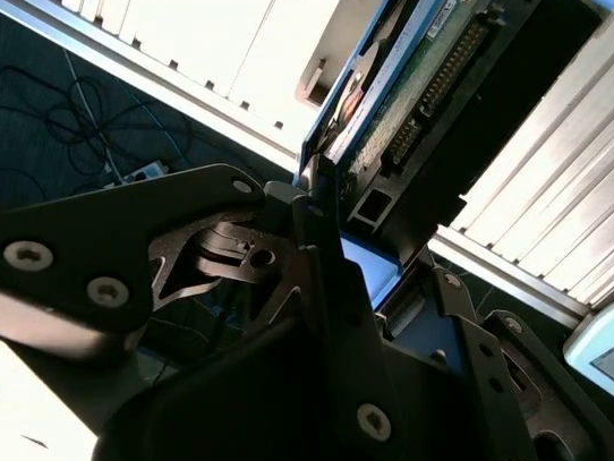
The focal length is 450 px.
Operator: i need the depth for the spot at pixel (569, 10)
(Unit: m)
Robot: Close to 0.104 m.
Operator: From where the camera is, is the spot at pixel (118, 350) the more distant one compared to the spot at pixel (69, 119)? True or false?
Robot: false
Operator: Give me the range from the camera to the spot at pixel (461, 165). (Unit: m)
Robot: It's 0.125 m away.
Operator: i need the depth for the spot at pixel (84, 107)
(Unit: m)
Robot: Around 1.314 m.
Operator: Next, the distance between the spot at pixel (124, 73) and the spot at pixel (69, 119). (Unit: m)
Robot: Just about 1.031 m.
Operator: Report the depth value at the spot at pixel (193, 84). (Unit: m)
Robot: It's about 0.457 m away.
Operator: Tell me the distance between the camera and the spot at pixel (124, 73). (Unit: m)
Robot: Its depth is about 0.455 m.
